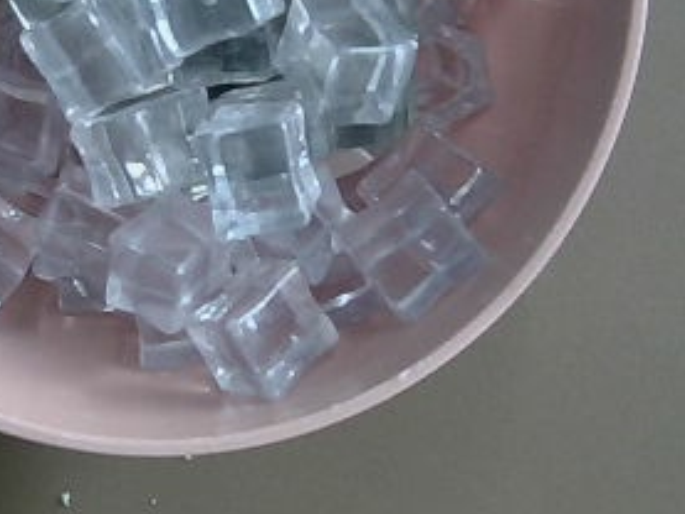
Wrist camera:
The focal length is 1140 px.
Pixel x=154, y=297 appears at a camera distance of twenty-five centimetres.
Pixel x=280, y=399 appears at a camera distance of twenty-five centimetres.
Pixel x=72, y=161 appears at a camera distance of twenty-six centimetres.
